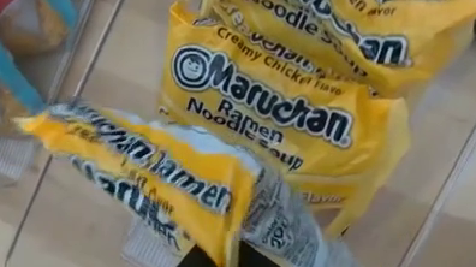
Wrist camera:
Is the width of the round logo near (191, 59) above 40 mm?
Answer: Nope
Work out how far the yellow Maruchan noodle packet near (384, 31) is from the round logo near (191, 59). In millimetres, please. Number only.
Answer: 82
